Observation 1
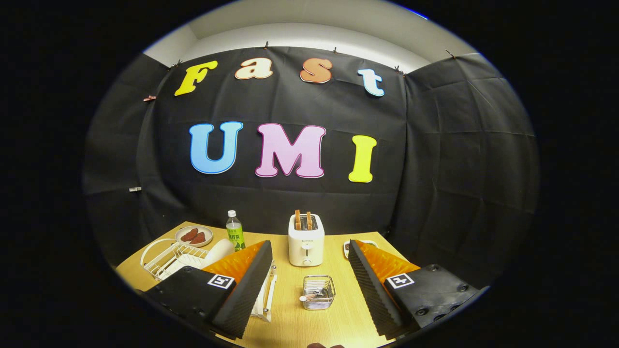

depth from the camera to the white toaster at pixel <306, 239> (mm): 461
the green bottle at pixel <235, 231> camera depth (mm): 497
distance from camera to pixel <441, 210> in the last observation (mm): 702
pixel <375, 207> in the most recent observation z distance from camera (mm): 916
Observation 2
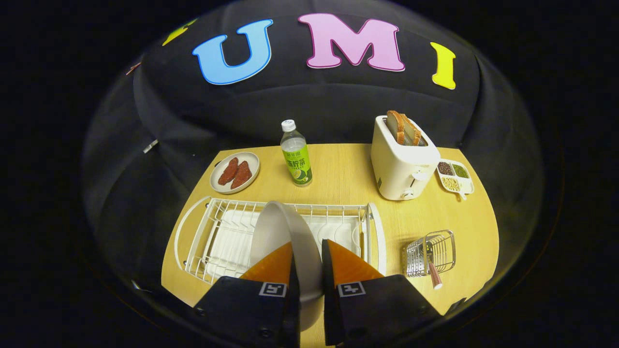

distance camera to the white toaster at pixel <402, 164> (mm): 276
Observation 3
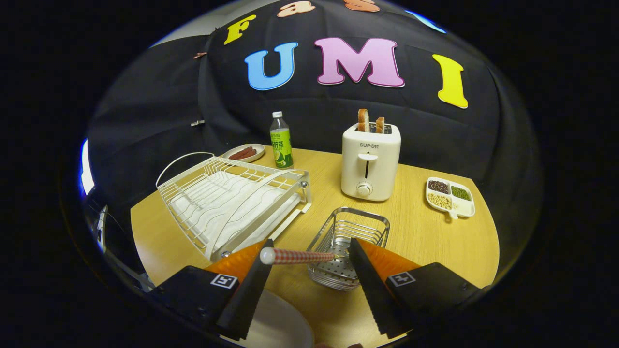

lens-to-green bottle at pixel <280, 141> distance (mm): 444
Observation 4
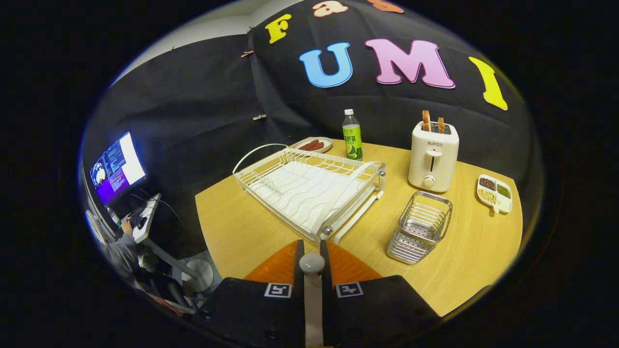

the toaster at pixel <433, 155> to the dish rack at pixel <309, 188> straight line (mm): 332
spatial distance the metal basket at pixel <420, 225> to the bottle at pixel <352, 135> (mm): 368
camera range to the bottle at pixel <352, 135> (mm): 481
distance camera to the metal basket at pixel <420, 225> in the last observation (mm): 234
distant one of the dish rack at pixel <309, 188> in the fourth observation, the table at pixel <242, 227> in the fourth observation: dish rack
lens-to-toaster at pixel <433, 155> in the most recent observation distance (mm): 264
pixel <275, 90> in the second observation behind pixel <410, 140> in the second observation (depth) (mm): 127
